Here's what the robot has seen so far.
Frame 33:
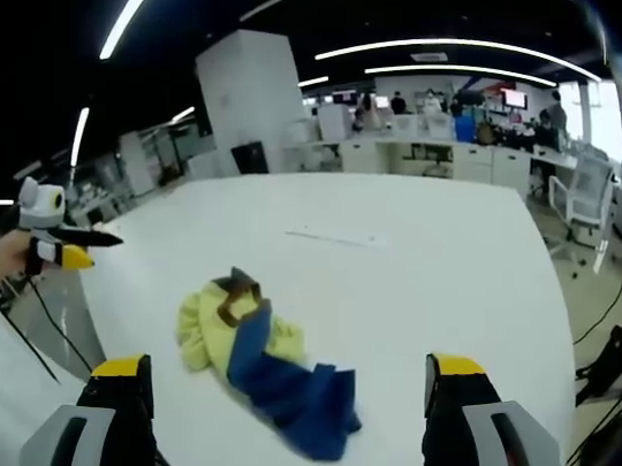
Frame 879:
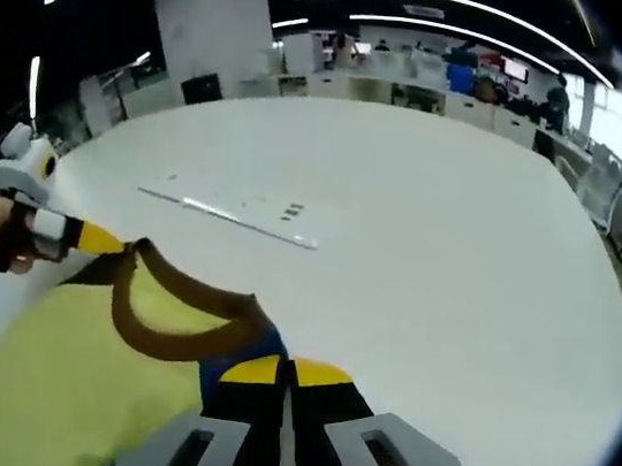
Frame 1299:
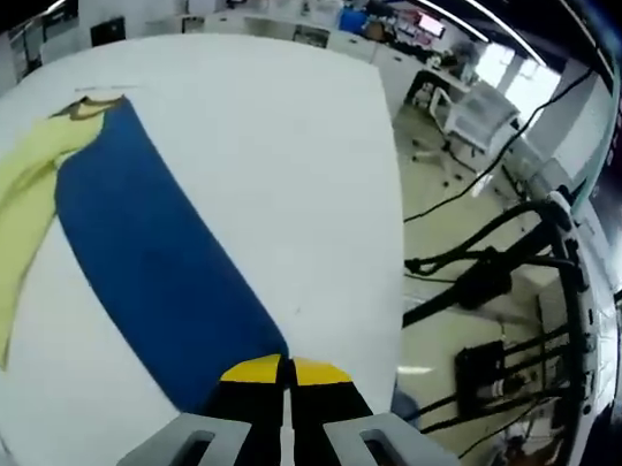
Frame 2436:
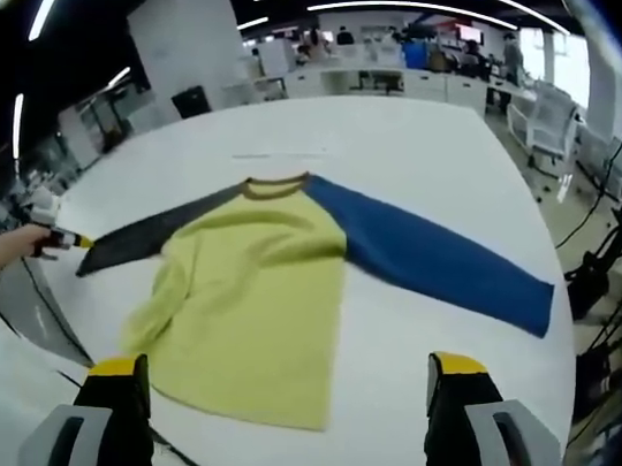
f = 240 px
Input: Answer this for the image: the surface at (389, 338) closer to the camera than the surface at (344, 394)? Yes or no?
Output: No
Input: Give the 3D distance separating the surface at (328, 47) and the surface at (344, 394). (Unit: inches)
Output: 193.2 inches
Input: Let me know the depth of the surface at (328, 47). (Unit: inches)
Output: 139.4 inches
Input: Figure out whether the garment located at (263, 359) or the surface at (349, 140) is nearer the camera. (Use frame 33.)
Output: The garment located at (263, 359)
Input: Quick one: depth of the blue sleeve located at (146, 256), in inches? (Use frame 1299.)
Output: 6.1 inches
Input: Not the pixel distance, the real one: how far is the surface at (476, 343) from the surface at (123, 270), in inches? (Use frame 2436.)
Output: 21.8 inches
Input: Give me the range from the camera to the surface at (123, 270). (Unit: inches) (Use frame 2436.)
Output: 14.0 inches
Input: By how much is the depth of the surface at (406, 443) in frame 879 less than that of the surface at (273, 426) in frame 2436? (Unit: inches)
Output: 5.1 inches
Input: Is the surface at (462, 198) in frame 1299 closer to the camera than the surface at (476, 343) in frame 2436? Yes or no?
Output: No
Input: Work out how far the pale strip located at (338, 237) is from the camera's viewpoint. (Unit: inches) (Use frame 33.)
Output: 24.4 inches
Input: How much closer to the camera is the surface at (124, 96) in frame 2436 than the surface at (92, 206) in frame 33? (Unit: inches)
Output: 31.3 inches
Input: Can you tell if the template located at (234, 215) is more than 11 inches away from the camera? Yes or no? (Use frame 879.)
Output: No
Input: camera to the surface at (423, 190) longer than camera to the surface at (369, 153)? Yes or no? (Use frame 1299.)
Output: Yes
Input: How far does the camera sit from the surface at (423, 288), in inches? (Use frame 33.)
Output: 15.9 inches
